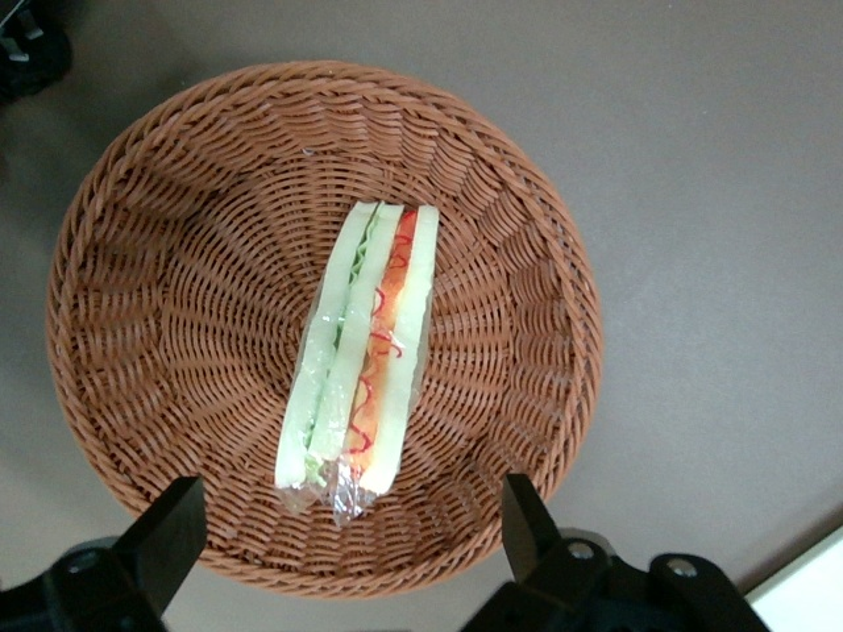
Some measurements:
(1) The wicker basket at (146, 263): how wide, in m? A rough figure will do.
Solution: 0.29 m wide.
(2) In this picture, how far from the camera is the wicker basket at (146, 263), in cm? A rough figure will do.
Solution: Roughly 29 cm.
